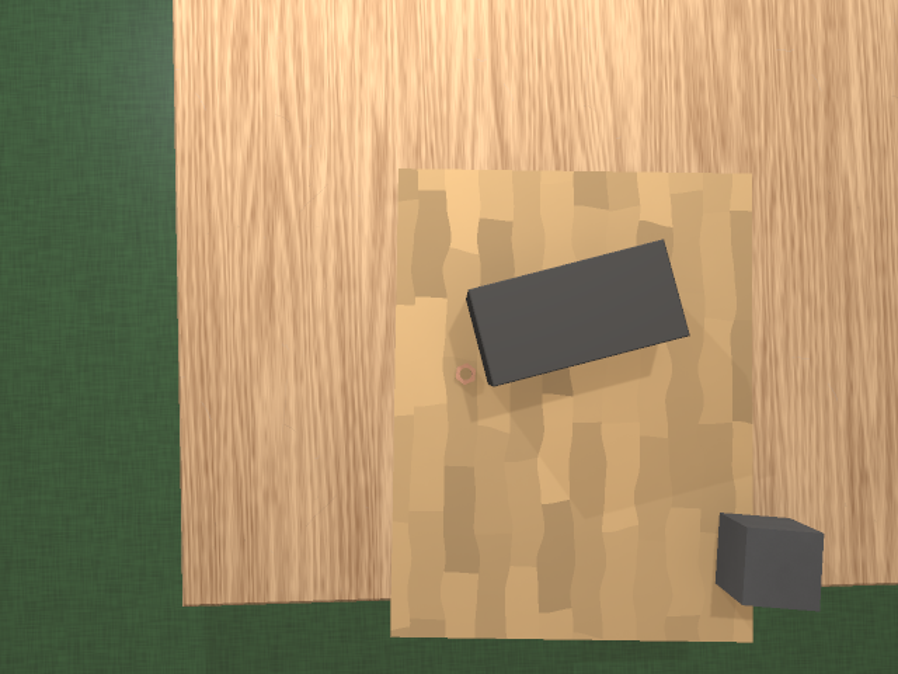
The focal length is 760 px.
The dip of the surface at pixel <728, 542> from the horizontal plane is 90 deg.
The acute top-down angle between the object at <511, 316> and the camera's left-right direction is 15 deg.
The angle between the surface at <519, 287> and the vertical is 90 deg.
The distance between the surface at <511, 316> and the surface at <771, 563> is 22.1 centimetres.
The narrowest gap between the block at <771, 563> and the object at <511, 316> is 12.3 centimetres.
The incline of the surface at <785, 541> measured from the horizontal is 0 deg.
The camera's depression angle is 88 deg.
